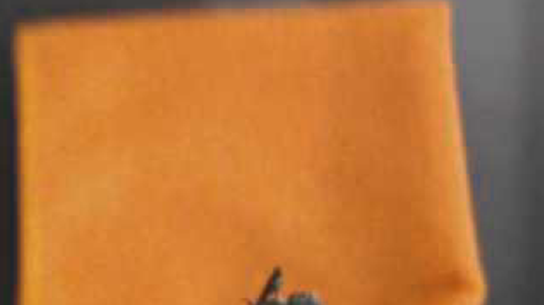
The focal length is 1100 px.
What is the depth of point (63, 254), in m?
0.387
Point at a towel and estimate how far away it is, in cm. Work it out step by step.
Pixel: (202, 150)
Edges: (20, 221), (466, 171)
Size in the image = √((466 - 20)² + (221 - 171)²) = 449 px
Actual size ≈ 16.0 cm
Distance = focal length · actual size / size in the image = 1100 · 16.0 / 449 = 39.2 cm
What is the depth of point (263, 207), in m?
0.390
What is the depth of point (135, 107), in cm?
39.6
